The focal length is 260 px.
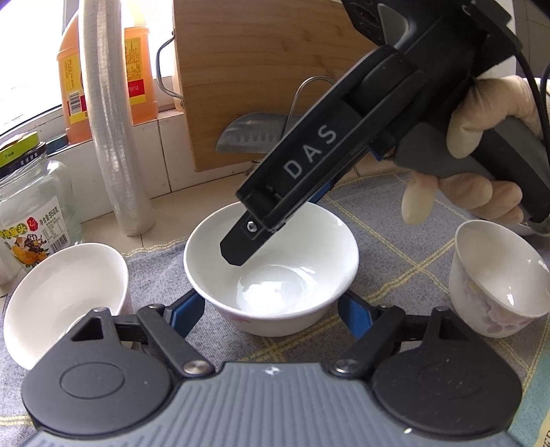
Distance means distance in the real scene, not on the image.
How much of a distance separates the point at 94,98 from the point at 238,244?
209mm

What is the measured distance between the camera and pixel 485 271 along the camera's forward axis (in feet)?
0.65

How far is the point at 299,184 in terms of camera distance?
0.08 meters

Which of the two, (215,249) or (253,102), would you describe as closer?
(215,249)

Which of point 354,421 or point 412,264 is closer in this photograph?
point 354,421

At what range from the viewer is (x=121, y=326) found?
8.4 centimetres

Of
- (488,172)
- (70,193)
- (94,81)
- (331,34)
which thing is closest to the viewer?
(488,172)

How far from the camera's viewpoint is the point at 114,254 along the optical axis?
0.501 ft

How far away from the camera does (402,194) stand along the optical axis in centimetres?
32.9

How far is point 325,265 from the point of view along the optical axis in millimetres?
171

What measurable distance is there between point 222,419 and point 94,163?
1.116 feet

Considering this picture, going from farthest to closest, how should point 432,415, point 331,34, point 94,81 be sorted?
1. point 331,34
2. point 94,81
3. point 432,415

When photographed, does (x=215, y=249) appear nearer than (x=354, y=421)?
No

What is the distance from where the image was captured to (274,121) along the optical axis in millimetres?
276

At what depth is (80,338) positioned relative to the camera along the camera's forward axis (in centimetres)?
6.7

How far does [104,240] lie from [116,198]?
0.191ft

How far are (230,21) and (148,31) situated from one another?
11.3cm

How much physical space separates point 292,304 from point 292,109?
0.720 ft

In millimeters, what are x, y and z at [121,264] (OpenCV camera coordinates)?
(-99, 22, 146)

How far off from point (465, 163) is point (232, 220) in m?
0.15

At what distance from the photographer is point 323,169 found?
7.2 cm

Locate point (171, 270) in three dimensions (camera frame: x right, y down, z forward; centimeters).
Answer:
(-8.8, 3.4, 21.1)

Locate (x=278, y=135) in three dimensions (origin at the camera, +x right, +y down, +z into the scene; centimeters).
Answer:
(0.7, -11.1, 28.6)
